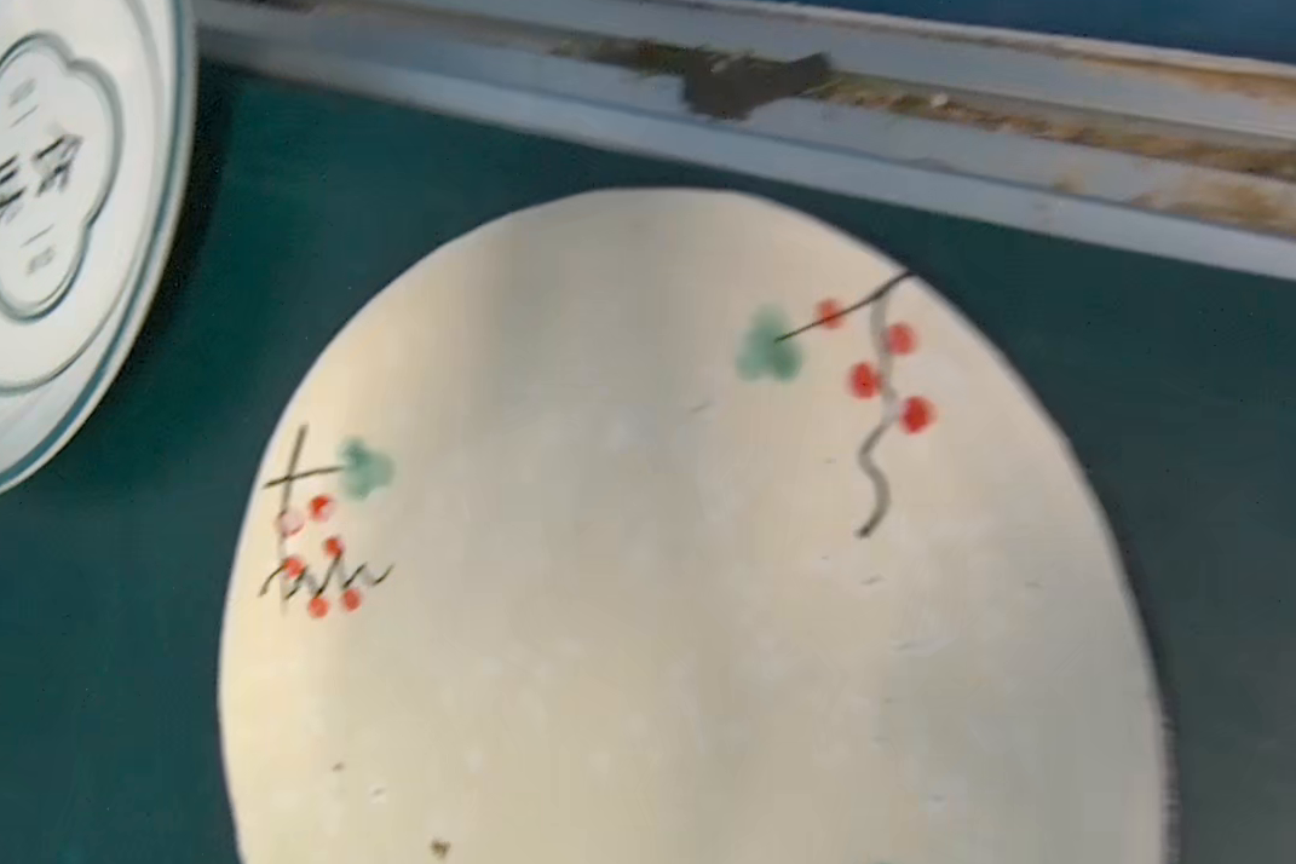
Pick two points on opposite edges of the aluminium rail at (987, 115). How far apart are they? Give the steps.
Real size ≈ 3.7 cm
Endpoints: (971, 218), (1001, 29)
Apparent size = √((1001 - 971)² + (218 - 29)²) = 191 px
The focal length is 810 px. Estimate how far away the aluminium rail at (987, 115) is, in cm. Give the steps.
Depth = focal length · real size / apparent size = 810 · 3.7 / 191 = 15.7 cm
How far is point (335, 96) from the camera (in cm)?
22.9
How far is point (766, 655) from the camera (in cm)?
15.9
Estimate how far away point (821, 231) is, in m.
0.158
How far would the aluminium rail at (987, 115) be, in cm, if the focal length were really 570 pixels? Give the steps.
Depth = focal length · real size / apparent size = 570 · 3.7 / 191 = 11.0 cm
